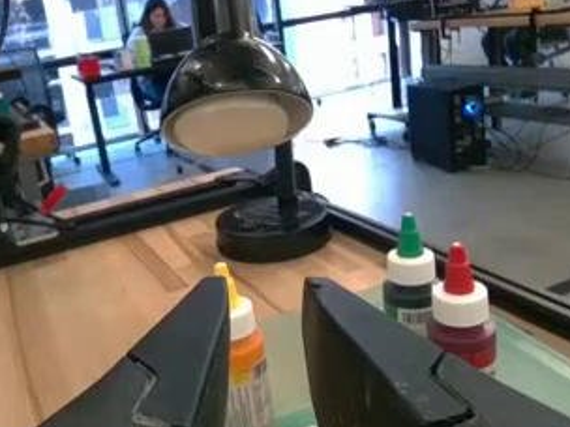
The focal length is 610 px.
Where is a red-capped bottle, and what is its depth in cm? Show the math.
Location: (460, 330)
Edges: (434, 308), (488, 308)
Apparent span = 488 - 434 = 54 px
True span ≈ 2.6 cm
Depth = focal length * true span / apparent span = 610 * 2.6 / 54 = 29.4 cm
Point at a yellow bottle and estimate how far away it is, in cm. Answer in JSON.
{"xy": [248, 405], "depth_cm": 34.0}
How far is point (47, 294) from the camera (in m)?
0.62
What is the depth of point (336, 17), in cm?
464.0
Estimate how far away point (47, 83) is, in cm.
387.1
